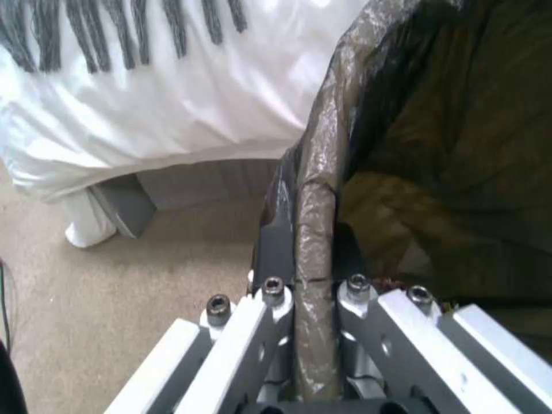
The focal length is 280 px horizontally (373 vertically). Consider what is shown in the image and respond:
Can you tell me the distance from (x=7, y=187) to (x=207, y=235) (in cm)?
91.6

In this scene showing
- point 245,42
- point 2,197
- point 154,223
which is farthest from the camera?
point 2,197

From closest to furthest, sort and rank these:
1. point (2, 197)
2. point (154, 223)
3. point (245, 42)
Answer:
point (245, 42)
point (154, 223)
point (2, 197)

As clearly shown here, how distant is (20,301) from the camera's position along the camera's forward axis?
2.442 ft

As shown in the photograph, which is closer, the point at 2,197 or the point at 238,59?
the point at 238,59

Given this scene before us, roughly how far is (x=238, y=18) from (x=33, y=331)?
767 mm

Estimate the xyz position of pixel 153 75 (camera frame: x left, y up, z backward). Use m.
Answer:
(0.182, 0.149, -0.412)

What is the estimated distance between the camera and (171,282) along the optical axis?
0.69 meters

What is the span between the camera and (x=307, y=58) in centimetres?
34.7

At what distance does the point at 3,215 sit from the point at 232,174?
0.87 m

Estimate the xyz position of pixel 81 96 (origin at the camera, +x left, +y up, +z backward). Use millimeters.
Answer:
(328, 143, -466)

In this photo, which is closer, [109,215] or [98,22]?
[98,22]

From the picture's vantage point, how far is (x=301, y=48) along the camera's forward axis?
34.3 cm

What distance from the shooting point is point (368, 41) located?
0.397ft

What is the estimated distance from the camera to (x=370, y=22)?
124mm

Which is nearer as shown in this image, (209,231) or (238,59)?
(238,59)

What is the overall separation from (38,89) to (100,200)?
10.28 inches

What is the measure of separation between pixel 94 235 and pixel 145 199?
0.518ft

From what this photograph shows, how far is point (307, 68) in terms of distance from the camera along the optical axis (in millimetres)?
353

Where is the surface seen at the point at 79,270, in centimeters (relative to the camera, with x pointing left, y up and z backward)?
(54.2, -12.5, -76.4)

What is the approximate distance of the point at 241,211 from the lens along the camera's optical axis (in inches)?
30.01

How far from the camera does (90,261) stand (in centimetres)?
77.3

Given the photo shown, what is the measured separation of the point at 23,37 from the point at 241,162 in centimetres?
42.6
